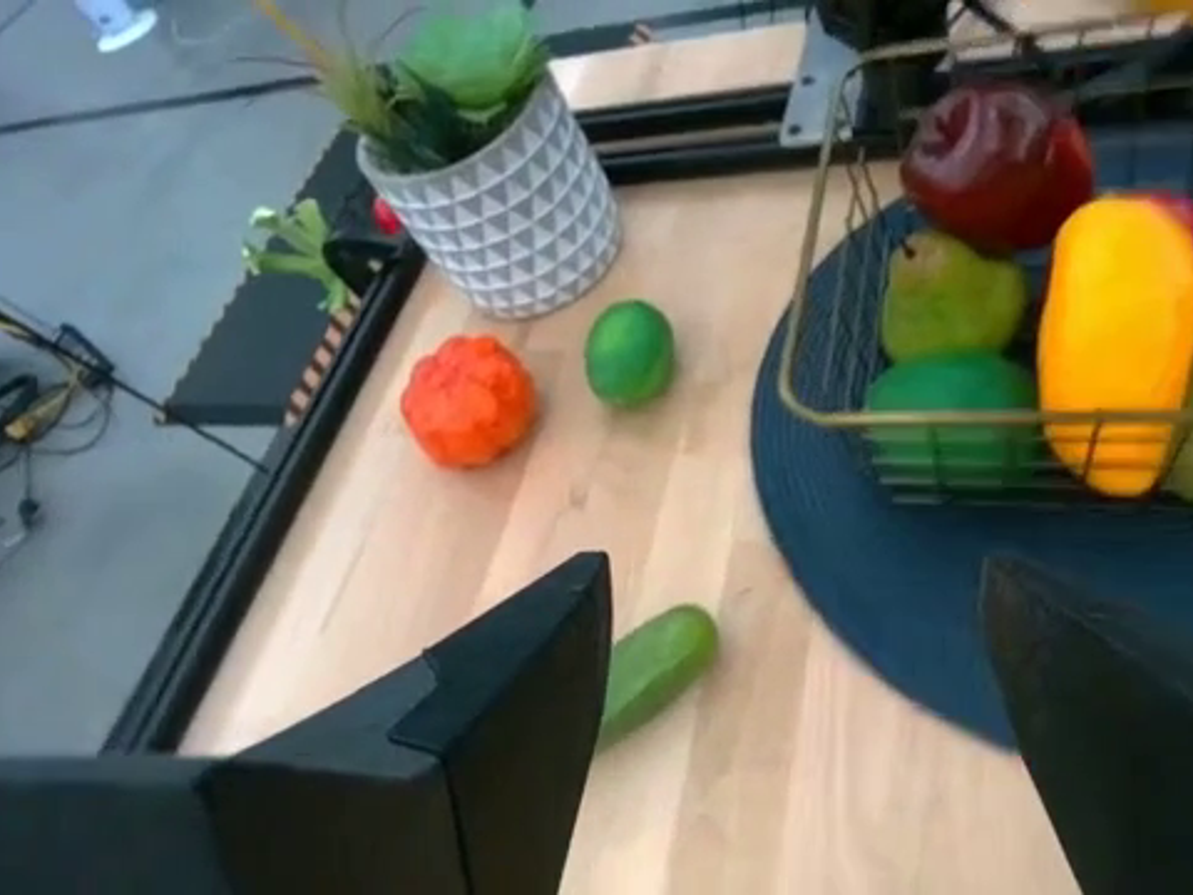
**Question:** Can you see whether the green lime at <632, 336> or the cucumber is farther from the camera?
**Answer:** The green lime.

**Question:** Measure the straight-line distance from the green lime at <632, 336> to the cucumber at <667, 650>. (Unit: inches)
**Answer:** About 7 inches.

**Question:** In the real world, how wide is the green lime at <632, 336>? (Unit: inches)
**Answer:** About 2 inches.

